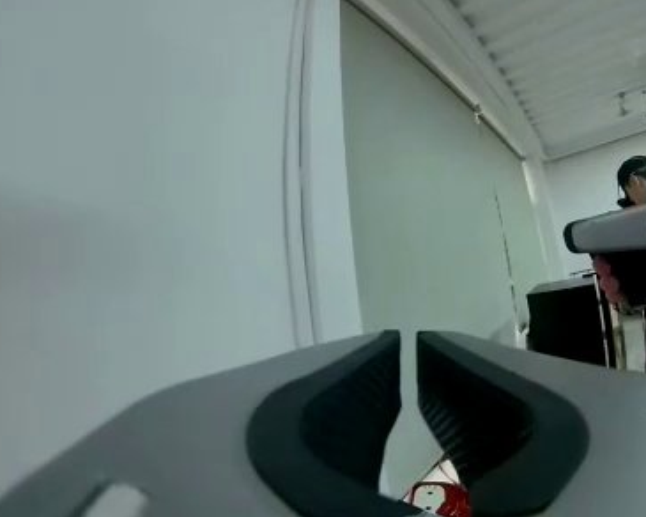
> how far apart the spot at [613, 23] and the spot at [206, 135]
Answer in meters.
2.903 m
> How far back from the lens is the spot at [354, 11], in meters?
0.997 m
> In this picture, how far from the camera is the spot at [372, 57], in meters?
1.027 m
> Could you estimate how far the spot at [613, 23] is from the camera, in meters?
0.754 m
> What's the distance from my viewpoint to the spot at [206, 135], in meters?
0.407 m
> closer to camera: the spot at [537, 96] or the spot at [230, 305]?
The spot at [230, 305]
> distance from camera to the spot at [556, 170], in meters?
3.140 m
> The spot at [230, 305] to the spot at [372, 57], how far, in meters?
1.230 m
